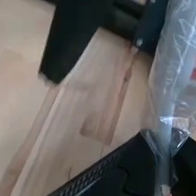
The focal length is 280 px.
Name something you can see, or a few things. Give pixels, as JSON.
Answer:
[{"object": "clear wrapper", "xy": [163, 138]}]

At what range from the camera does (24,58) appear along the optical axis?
383 mm

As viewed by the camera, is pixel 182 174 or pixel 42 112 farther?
pixel 42 112

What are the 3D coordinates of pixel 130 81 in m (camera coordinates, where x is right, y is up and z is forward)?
(0.049, 0.024, 0.407)

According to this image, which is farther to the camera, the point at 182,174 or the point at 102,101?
the point at 102,101

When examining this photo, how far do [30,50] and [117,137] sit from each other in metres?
0.17

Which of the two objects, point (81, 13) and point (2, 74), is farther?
point (2, 74)

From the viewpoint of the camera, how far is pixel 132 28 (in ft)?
1.43

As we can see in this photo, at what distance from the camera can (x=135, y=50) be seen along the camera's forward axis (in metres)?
0.44

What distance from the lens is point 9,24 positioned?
40.1cm

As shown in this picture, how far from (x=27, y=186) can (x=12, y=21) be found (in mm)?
224

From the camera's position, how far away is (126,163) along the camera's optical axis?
74mm

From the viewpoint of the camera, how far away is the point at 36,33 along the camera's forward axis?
0.41 meters

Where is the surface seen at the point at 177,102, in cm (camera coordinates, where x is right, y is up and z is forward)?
(2.7, -0.1, 9.1)

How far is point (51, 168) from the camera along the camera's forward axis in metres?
0.33

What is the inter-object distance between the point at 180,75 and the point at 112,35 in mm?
359

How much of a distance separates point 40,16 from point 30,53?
0.07m

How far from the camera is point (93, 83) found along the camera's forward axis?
39.2cm
